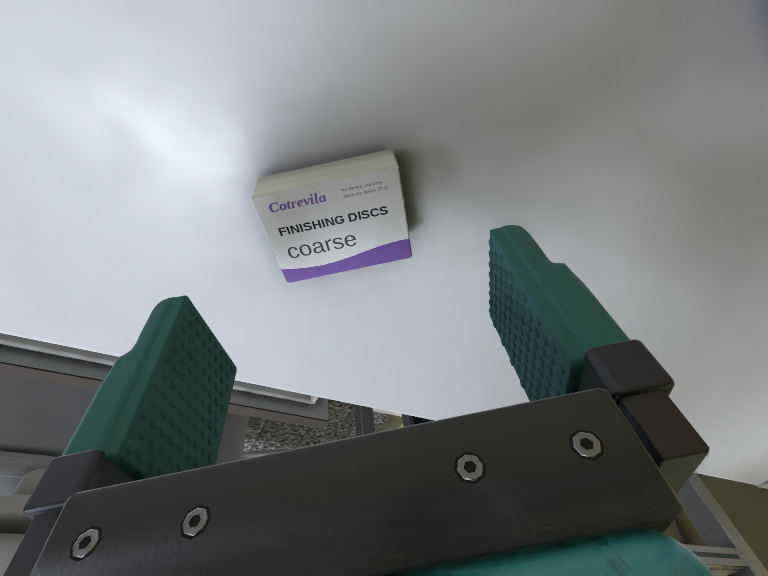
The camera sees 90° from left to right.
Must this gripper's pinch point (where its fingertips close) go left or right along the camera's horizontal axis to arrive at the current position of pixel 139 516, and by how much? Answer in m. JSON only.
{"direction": "left", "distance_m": 0.028}

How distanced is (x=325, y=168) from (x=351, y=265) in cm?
4.4

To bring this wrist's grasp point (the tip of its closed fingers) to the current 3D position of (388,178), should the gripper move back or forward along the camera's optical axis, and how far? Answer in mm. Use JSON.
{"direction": "forward", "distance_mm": 22}

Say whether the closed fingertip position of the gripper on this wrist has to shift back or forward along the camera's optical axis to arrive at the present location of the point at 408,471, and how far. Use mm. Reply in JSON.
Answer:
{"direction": "back", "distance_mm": 71}

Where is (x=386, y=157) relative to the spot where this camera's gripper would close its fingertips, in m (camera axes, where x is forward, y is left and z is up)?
(0.028, -0.012, 0.060)

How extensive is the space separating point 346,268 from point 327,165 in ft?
0.15

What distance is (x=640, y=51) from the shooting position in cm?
15.2

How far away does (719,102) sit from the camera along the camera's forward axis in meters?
0.17

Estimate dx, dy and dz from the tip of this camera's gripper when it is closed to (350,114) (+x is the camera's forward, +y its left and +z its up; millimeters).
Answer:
(24, 2, 76)

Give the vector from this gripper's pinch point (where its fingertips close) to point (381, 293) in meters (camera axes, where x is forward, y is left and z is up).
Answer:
(0.086, -0.010, 0.003)

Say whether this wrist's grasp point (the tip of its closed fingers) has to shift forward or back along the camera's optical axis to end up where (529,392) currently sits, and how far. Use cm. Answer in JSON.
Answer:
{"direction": "back", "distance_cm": 2.1}

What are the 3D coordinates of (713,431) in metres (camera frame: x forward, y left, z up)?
(0.378, -0.323, -0.140)

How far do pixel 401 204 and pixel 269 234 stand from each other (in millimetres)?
57

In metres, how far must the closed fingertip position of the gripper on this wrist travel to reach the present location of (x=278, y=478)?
0.07

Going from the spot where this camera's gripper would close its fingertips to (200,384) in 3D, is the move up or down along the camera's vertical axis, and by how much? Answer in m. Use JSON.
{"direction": "down", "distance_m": 0.023}

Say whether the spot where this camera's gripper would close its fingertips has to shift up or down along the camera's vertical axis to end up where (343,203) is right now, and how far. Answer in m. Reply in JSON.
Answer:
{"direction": "up", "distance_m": 0.040}

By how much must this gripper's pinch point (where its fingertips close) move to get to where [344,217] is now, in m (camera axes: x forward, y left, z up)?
(0.031, 0.005, 0.035)

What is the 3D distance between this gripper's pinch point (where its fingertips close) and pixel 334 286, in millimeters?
81

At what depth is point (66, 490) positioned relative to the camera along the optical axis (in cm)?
7.4

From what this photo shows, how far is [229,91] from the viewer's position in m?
0.14
